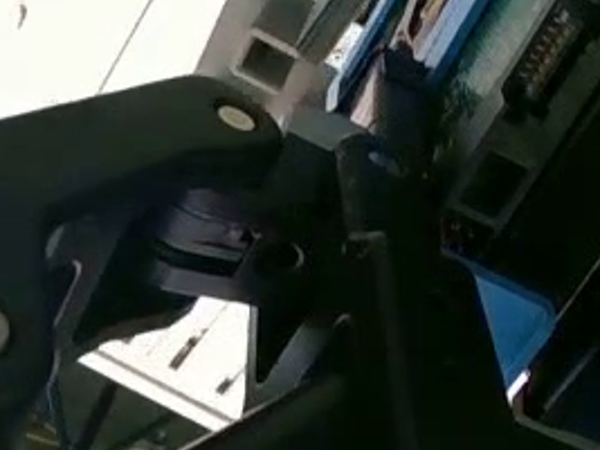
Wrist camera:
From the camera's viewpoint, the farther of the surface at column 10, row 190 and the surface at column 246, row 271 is the surface at column 246, row 271.
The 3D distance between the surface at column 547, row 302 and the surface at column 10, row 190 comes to 7.1 cm.
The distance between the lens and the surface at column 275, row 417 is 8.2 cm.
